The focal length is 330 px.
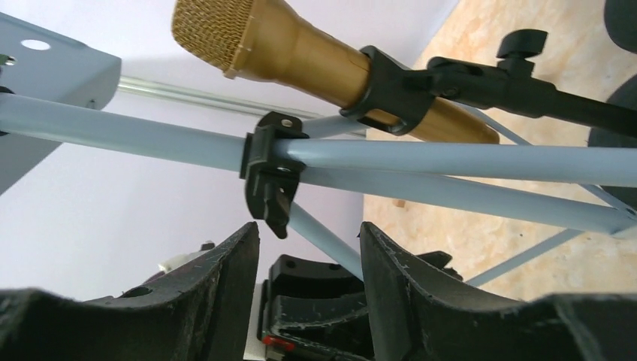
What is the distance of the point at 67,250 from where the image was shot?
72.1cm

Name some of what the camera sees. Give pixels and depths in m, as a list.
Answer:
- thin leg tube [330, 244]: 0.203 m
- black clamp [272, 169]: 0.171 m
- clipped gold microphone [300, 53]: 0.167 m

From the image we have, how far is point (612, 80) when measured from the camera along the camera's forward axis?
0.892 feet

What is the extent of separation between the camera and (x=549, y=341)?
0.04 metres

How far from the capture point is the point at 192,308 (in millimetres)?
66

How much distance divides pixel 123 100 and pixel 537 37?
94.7 cm

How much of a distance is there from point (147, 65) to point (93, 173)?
0.30m

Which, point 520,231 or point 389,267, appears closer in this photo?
point 389,267

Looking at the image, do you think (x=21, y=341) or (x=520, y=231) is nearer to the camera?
(x=21, y=341)

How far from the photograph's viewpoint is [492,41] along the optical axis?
1.435 feet

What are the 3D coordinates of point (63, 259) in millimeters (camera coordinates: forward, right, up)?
(713, -568, -169)

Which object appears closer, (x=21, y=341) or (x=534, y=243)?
(x=21, y=341)

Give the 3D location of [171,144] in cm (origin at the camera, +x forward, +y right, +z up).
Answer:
(17.4, -7.9, 2.0)

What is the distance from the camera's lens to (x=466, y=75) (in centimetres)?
18.0

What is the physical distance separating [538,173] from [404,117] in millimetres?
80

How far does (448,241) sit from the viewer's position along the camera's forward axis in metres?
0.47

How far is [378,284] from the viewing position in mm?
108

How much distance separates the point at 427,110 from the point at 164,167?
78.3 centimetres
